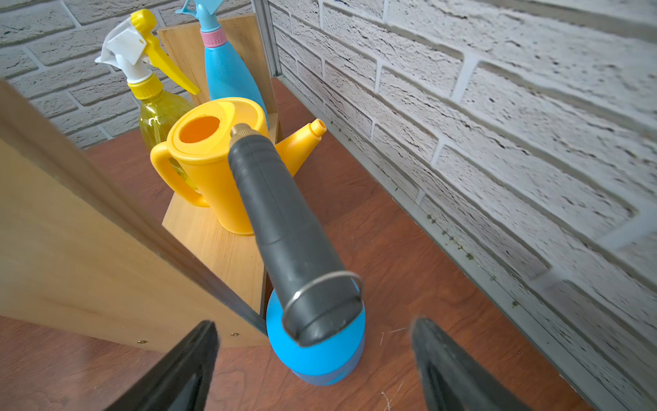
The axial distance from the jaws to the yellow watering can is 171 millimetres.
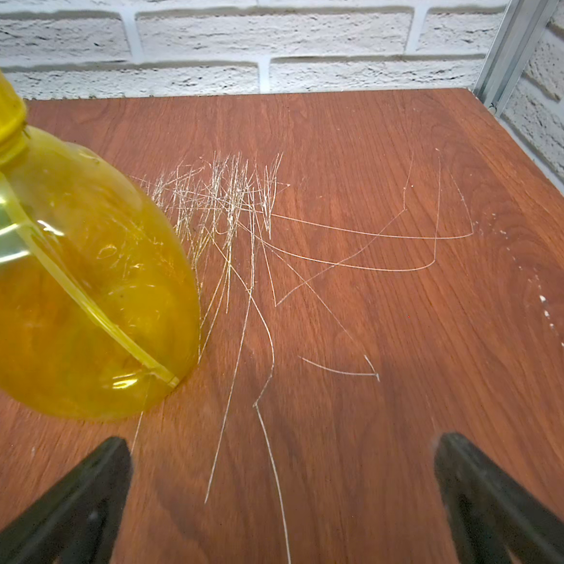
The axial distance from the jaws to the translucent yellow spray bottle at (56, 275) is 30 millimetres.
